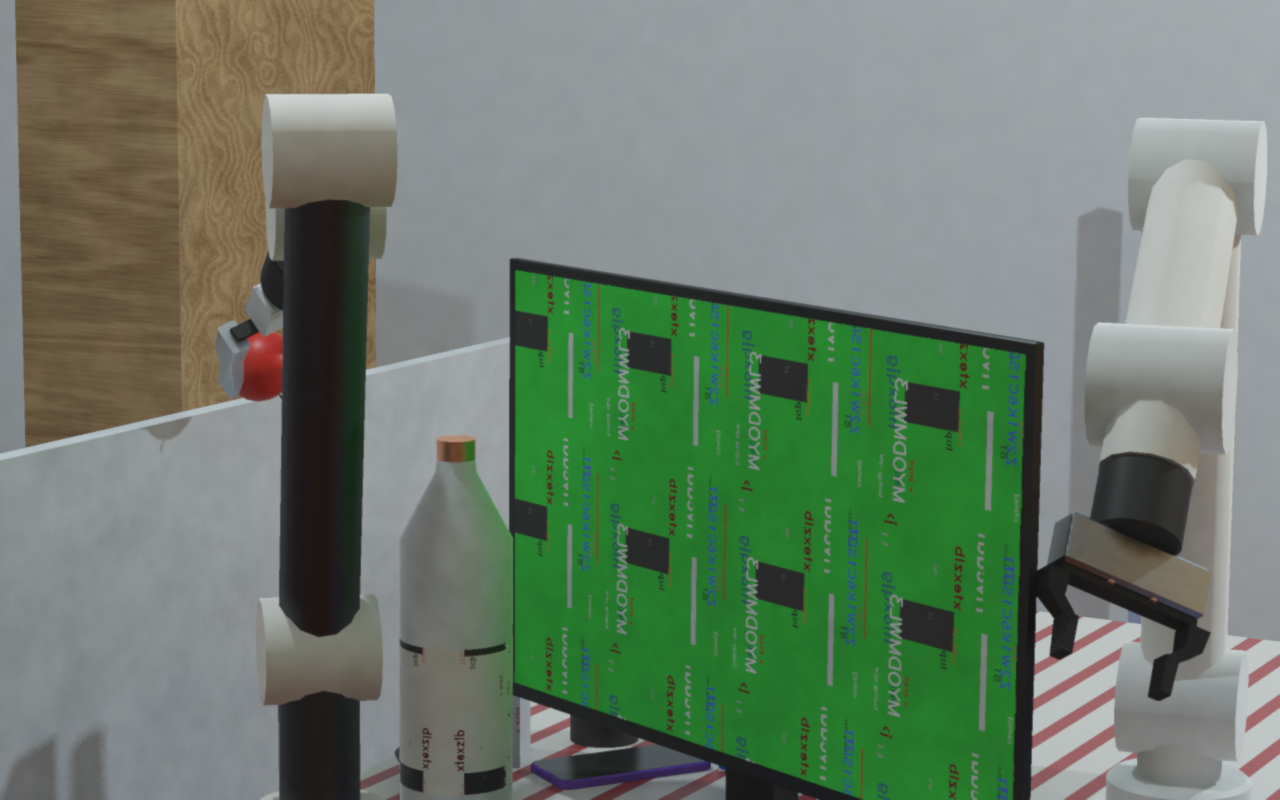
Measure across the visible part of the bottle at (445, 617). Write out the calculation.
Physical size ≈ 8.7 cm
Endpoints: (399, 617), (512, 617)
Size in the image = 512 − 399 = 113 px
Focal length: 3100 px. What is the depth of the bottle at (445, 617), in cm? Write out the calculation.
Distance = focal length × physical size / size in the image = 3100 × 8.7 / 113 = 238.7 cm
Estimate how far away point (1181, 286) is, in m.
2.210
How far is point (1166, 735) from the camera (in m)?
2.434
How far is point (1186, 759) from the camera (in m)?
2.440
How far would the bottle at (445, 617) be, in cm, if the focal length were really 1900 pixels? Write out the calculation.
Distance = focal length × physical size / size in the image = 1900 × 8.7 / 113 = 146.3 cm
